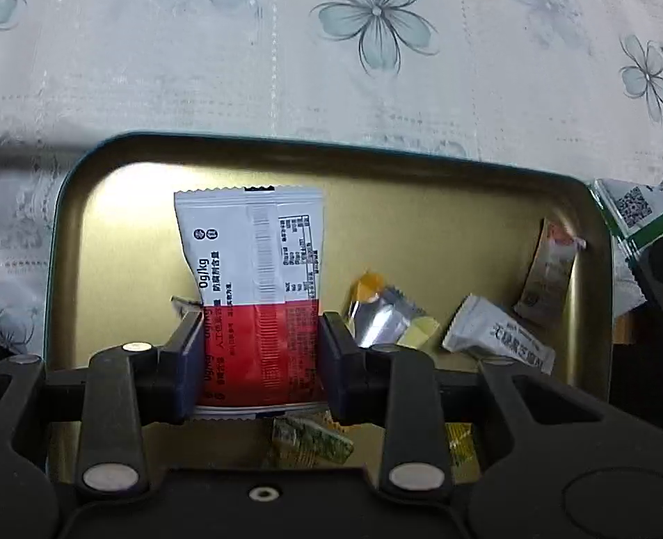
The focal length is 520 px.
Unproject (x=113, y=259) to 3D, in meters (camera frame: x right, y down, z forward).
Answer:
(-0.108, -0.003, 0.243)

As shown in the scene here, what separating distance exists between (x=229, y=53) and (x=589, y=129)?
0.848 ft

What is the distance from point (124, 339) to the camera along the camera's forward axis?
9.63 inches

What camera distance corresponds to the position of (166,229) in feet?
0.824

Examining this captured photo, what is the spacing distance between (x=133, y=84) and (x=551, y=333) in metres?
0.294

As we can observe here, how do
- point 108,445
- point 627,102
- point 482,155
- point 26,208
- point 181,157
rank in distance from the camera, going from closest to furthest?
point 108,445 < point 181,157 < point 26,208 < point 482,155 < point 627,102

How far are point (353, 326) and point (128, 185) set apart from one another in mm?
134

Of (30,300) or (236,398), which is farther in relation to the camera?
(30,300)

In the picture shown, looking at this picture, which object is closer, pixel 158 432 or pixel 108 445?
pixel 108 445

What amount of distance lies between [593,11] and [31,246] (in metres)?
0.454

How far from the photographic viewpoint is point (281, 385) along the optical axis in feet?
0.507

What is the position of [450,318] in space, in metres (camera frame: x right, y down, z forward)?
(0.069, 0.029, 0.296)

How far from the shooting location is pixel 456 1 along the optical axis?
30.9 centimetres

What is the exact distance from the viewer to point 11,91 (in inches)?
9.15

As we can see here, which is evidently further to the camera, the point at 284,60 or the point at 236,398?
the point at 284,60

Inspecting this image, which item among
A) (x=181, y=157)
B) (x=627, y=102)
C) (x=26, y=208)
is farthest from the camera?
(x=627, y=102)

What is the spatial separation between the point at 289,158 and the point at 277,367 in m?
0.136

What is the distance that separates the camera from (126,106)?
0.824ft

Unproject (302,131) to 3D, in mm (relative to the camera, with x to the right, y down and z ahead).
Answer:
(-15, -76, 277)

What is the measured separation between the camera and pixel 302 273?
157 millimetres

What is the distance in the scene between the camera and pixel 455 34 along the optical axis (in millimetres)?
308

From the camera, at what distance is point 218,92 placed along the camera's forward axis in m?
0.265
